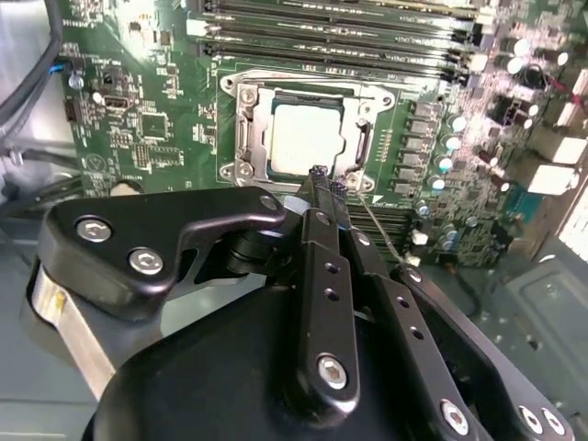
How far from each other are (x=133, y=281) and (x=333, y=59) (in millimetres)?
177

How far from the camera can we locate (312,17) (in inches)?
7.52

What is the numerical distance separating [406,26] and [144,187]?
188mm

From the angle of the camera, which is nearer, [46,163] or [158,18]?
[158,18]

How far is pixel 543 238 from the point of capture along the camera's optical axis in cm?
23.5

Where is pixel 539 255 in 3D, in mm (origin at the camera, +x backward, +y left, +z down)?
(-237, -162, 24)

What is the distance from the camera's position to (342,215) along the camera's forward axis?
0.135m

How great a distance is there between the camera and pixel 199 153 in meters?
0.233

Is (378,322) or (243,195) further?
(243,195)

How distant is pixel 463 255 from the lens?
0.278 m

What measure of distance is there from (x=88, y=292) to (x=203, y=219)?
3.1 centimetres

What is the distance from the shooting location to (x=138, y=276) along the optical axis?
0.067 m

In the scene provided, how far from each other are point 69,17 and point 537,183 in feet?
0.917

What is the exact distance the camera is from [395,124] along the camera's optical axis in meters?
0.224

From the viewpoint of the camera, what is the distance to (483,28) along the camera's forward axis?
18.6 cm

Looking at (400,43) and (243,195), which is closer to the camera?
(243,195)

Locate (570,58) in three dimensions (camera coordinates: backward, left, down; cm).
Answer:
(-20.4, -15.7, -9.1)

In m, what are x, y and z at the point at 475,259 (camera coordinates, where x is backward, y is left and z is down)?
(-0.280, -0.141, 0.032)

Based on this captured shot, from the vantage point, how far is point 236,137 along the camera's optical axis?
0.222 meters

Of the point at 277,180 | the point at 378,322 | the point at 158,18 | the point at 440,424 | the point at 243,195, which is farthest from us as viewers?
the point at 277,180

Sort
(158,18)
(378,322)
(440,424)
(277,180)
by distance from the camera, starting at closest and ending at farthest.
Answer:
(440,424) → (378,322) → (158,18) → (277,180)

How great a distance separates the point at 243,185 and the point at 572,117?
0.657ft

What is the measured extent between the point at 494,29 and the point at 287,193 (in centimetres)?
15.1
